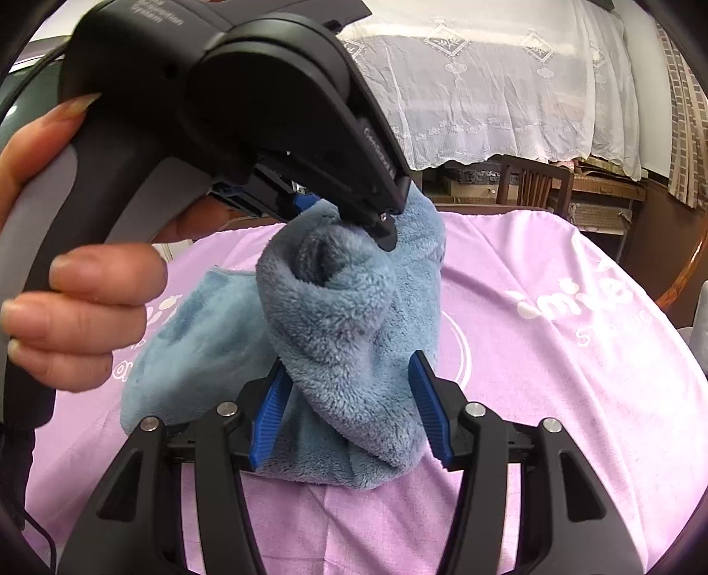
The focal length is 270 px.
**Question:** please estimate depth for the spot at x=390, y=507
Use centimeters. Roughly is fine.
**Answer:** It's 12 centimeters away.

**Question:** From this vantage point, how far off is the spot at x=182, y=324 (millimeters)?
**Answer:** About 249 millimeters from the camera.

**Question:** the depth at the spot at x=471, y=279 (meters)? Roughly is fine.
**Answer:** The depth is 0.31 meters.

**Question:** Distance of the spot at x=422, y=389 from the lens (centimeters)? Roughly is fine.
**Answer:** It's 10 centimeters away.

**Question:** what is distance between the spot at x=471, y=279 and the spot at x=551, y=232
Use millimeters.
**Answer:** Best guess: 289 millimeters.

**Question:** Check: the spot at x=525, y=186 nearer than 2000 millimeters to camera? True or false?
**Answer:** true

